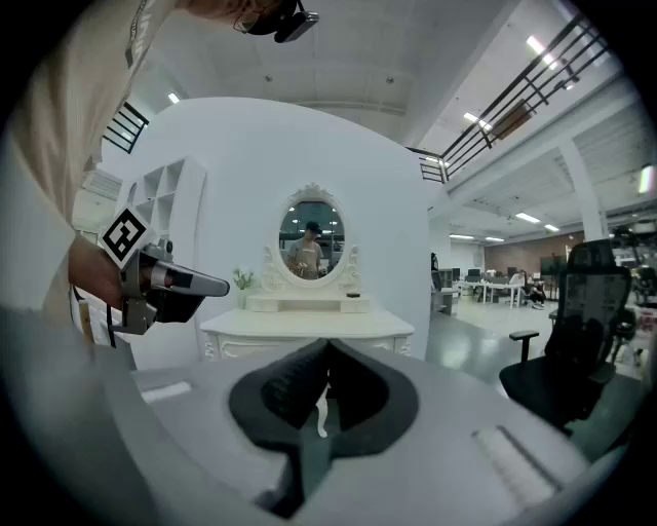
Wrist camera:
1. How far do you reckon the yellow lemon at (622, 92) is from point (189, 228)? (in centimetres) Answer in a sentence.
This photo doesn't show any yellow lemon.
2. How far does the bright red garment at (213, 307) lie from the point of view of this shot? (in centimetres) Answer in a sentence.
I can't spot any bright red garment.
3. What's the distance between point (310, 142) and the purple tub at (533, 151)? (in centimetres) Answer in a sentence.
I can't spot any purple tub.
